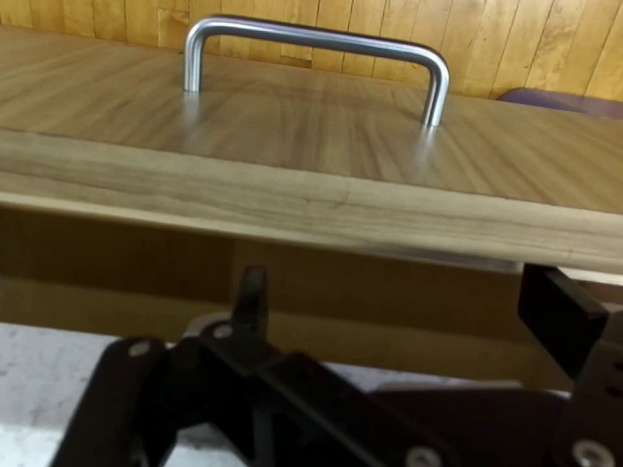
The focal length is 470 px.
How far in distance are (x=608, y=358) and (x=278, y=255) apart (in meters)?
0.192

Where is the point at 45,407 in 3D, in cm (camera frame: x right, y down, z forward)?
(-7.1, 4.6, 12.5)

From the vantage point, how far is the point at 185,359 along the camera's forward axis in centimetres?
10.9

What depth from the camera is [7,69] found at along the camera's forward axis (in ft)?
0.610

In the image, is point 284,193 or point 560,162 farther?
point 560,162

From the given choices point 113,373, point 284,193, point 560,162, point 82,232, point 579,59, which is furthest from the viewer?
point 579,59

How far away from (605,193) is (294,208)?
10.1cm

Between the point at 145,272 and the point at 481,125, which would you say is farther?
the point at 145,272

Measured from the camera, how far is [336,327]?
288 mm

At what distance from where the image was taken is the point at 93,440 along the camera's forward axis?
0.260 ft

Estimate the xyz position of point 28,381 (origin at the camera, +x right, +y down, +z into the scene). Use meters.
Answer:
(-0.079, 0.041, 0.132)

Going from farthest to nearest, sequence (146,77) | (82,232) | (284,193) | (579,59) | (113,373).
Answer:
(579,59), (82,232), (146,77), (284,193), (113,373)

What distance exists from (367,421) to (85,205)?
0.355ft

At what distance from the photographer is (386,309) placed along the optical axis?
28.2 cm

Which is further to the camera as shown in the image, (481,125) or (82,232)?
(82,232)

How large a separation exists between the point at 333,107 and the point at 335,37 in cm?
3.0

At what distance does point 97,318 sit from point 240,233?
0.618 feet

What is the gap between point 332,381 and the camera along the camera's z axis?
0.088 meters

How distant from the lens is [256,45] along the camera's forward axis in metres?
0.869

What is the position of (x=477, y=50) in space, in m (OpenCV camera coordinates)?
(0.305, -0.337, 0.871)

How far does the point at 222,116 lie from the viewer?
0.560ft

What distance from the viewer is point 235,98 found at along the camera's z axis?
19.5 centimetres

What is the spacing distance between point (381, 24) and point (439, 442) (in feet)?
2.917
